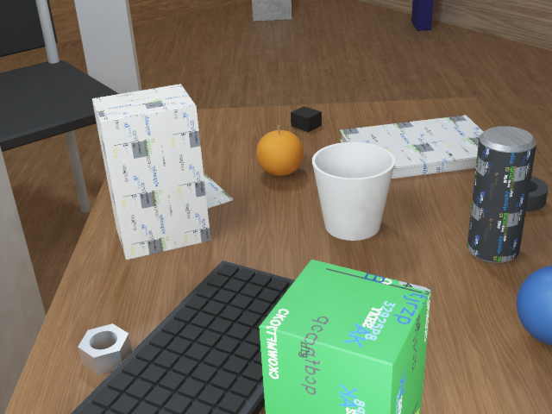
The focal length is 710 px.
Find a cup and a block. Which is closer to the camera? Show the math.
Cup: pixel (353, 197), depth ≈ 73.7 cm
Block: pixel (306, 119), depth ≈ 101.6 cm
Comparison: 73.7 < 101.6
Closer: cup
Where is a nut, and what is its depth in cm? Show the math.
Pixel: (103, 341)
Edge pixels: (80, 355), (130, 342)
Apparent size = √((130 − 80)² + (355 − 342)²) = 52 px
True size ≈ 4.3 cm
Distance = focal length × true size / apparent size = 710 × 4.3 / 52 = 58.7 cm
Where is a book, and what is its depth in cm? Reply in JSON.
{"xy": [423, 144], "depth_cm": 93.8}
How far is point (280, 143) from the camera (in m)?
0.878
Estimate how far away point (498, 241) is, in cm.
70.8
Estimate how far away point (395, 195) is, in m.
0.856
